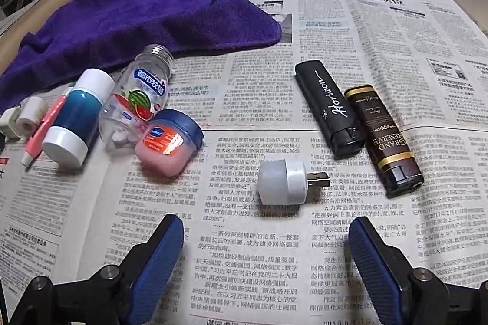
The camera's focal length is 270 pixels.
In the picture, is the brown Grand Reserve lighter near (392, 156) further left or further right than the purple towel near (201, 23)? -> right
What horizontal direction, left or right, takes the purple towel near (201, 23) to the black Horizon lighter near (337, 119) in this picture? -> right
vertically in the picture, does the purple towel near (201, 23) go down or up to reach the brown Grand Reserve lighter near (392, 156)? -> down
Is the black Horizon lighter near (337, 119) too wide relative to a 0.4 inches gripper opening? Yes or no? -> Yes.
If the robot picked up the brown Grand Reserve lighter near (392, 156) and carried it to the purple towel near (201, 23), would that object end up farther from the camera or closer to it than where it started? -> farther
